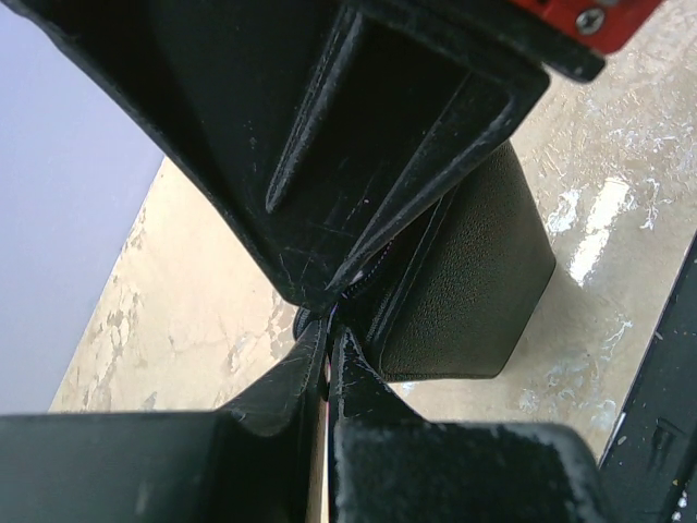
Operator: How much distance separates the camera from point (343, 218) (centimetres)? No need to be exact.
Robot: That's 9 centimetres.
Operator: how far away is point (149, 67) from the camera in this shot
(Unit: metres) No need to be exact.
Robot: Approximately 0.06 metres.
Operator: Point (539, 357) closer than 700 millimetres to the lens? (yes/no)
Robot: Yes
